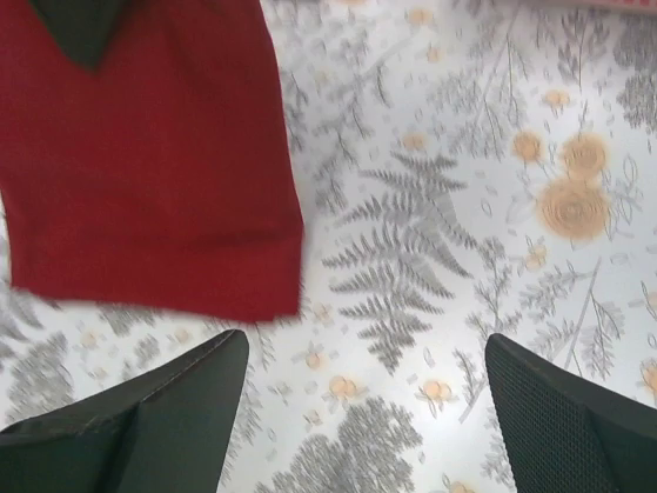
Q: What is the depth gap between the gripper fingertips and the fabric at x=147, y=187, along the approach direction only? A rough figure will do. Write numbers in words.
A: Six inches.
Q: What's the horizontal offset of the fabric at x=147, y=187 from the tool tip in this view? A rough figure will do. Write numbers in words.
A: Left five inches.
Q: What left-right shift would put the TCP in line with the floral cloth at x=521, y=171? A rough figure will do. Write numbers in words.
A: Right four inches.
Q: how far do I still have to push forward to be even with the floral cloth at x=521, y=171
A rough figure will do. Write numbers in words.
A: Seven inches.
